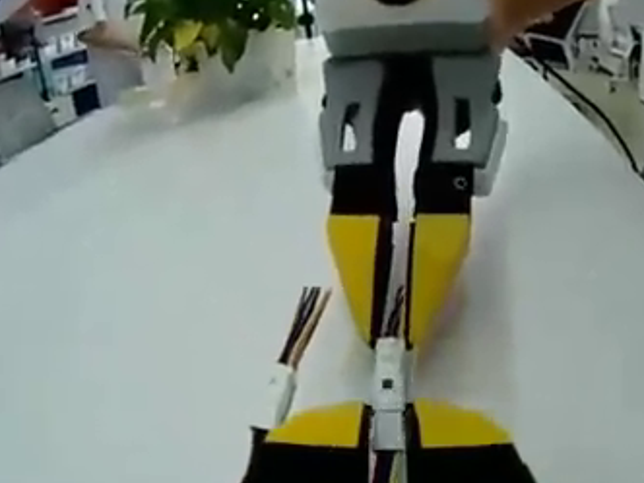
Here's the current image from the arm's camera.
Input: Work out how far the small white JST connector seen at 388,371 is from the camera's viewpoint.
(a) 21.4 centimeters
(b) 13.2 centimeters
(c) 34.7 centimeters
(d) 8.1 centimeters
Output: b
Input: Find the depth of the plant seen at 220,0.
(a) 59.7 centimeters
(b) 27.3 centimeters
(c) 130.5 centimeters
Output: a
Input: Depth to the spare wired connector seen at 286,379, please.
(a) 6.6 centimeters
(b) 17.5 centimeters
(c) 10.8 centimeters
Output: b
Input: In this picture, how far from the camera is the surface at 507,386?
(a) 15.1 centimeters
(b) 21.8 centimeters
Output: a
